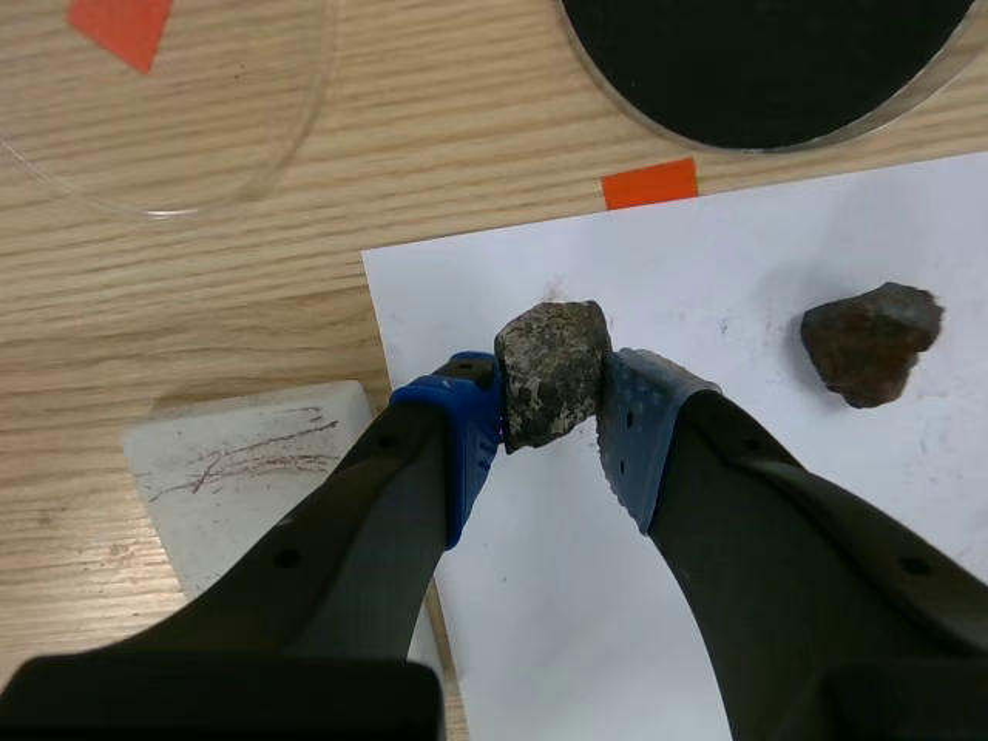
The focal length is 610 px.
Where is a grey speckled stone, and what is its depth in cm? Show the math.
Location: (553, 348)
Opposite edges: (548, 302), (562, 436)
Size in the image = √((562 - 548)² + (436 - 302)²) = 135 px
Actual size ≈ 3.0 cm
Depth = focal length × actual size / size in the image = 610 × 3.0 / 135 = 13.6 cm
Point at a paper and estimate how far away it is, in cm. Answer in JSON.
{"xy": [575, 639], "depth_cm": 17.4}
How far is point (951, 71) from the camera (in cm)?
12.2
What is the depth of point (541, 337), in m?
0.128
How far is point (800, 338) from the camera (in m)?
0.141
